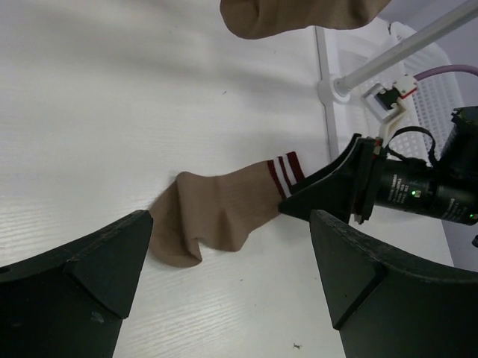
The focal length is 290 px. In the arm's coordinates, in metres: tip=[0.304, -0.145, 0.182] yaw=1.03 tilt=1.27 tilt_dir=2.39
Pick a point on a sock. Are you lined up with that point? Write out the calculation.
Sock: pixel (251, 19)
Spot straight below the gripper: (137, 245)
Gap right in the picture ≈ 0.064 m
Gap up in the picture ≈ 0.229 m
Picture right, in the arm's axes = (cos(yaw), sin(yaw)) = (cos(1.03), sin(1.03)) = (0.515, 0.857)
Picture up, in the arm's axes = (-sin(yaw), cos(yaw)) = (-0.857, 0.515)
Move = gap right × picture right + gap up × picture up = 0.064 × (0.515, 0.857) + 0.229 × (-0.857, 0.515) = (-0.163, 0.173) m
Goal = tip + move = (0.304, -0.145) + (-0.163, 0.173) = (0.141, 0.028) m
Length of the move = √((-0.163)² + 0.173²) = 0.238 m
Lined up (within 0.02 m)? 0.238 ≥ 0.02, so no
